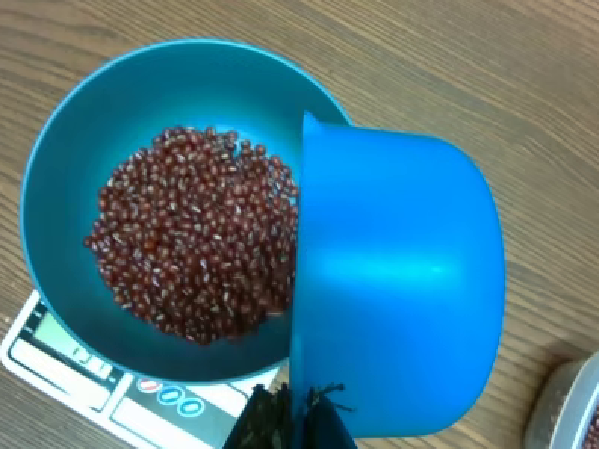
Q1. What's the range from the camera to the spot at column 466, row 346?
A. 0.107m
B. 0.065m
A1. A

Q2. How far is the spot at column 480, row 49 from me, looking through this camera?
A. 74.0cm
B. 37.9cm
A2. B

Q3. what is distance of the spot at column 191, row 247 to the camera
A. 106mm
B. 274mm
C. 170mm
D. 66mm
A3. B

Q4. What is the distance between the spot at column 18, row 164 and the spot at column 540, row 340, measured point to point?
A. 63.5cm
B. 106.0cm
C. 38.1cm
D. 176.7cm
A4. C

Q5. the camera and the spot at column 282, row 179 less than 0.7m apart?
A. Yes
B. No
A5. A

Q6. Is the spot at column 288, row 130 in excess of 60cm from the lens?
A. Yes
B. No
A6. B

